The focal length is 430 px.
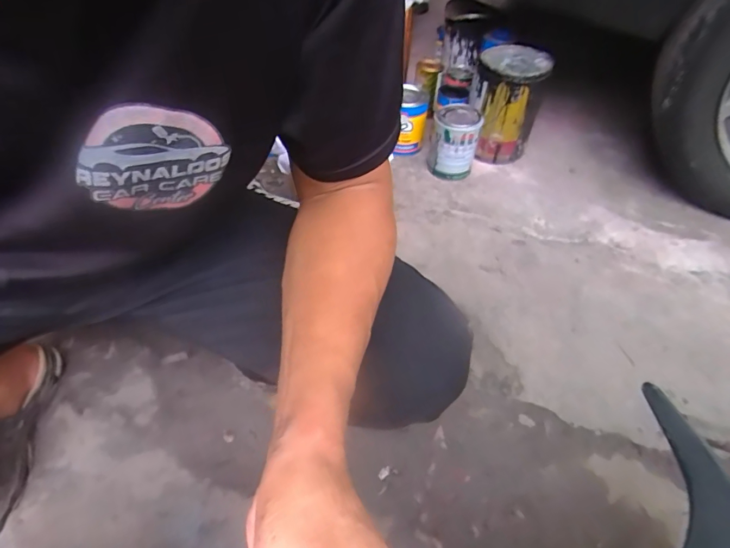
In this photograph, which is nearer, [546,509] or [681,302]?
[546,509]

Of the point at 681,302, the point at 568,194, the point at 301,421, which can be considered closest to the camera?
the point at 301,421

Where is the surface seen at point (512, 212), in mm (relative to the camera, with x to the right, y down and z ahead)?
(318, -133, 925)

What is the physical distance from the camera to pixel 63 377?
608 millimetres

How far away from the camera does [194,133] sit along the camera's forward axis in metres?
0.238

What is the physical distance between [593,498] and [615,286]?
0.391 m

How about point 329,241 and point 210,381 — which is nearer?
point 329,241

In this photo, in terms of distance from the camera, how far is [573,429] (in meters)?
0.622

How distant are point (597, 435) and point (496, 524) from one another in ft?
0.653

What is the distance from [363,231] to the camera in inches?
12.85

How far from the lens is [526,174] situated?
3.327 feet

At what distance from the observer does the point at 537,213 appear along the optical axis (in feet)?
2.987

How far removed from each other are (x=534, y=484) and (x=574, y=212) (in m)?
0.575

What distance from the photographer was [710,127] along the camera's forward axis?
819 mm

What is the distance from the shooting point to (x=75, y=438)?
559mm

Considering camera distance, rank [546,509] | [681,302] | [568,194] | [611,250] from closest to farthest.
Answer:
[546,509] → [681,302] → [611,250] → [568,194]

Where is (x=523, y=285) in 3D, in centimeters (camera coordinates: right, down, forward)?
(29.7, 2.1, 80.2)

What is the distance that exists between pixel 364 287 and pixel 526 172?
85.3 centimetres

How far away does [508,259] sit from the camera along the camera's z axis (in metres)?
0.842

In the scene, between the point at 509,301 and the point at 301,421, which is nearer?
the point at 301,421

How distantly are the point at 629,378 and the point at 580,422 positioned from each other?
12.8cm

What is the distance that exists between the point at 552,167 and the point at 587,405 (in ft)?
2.003

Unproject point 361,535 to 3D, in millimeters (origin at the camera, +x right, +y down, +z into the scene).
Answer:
(-2, 115, 189)
